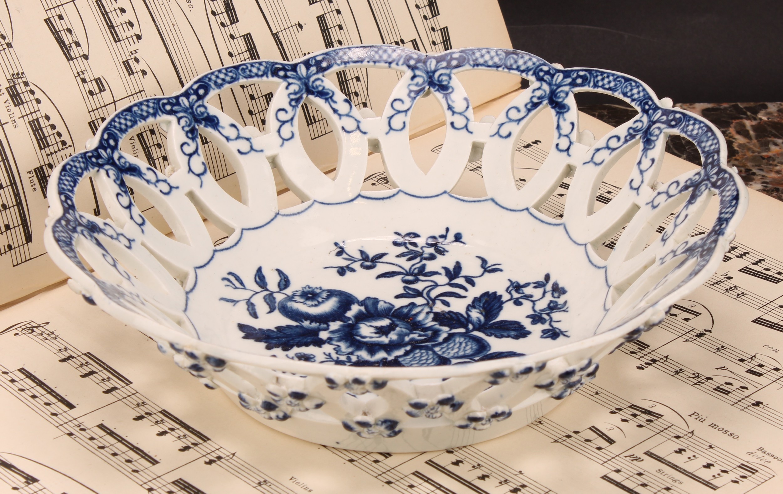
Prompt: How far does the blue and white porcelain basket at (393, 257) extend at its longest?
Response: roughly 19.5 cm

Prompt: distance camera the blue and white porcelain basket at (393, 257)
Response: roughly 40.5 cm

